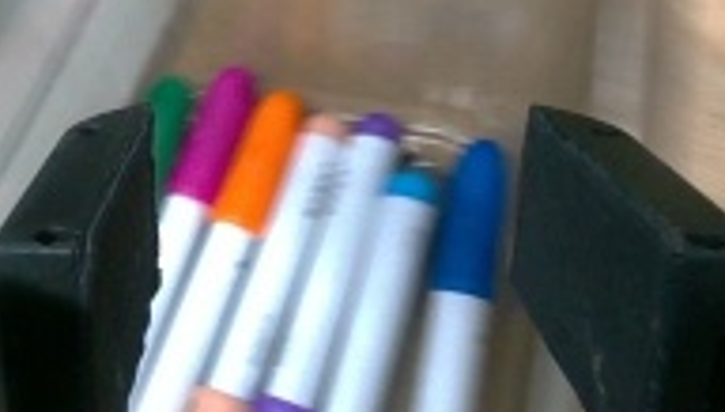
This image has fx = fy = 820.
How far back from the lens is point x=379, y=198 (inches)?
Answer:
9.5in
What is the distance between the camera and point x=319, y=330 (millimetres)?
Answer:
230mm
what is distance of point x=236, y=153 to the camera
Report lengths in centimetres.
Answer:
25.0cm
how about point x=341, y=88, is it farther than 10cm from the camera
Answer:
yes
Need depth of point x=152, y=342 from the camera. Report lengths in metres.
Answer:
0.233m
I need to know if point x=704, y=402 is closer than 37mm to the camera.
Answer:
no
